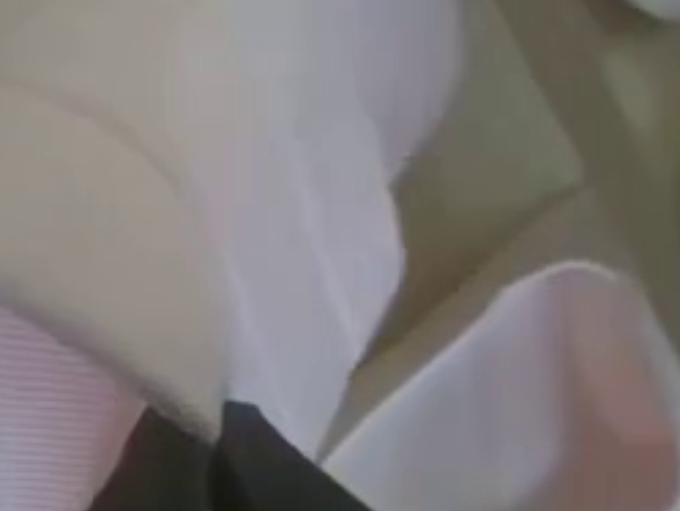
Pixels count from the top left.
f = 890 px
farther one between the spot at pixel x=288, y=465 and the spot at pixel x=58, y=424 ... the spot at pixel x=58, y=424
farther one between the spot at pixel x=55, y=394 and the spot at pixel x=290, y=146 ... the spot at pixel x=290, y=146
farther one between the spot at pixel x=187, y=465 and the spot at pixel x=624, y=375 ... the spot at pixel x=624, y=375
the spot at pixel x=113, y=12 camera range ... 12.9 centimeters
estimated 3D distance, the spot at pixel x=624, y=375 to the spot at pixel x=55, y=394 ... 26.5 centimeters
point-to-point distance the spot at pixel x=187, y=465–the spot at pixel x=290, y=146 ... 8.3 centimeters
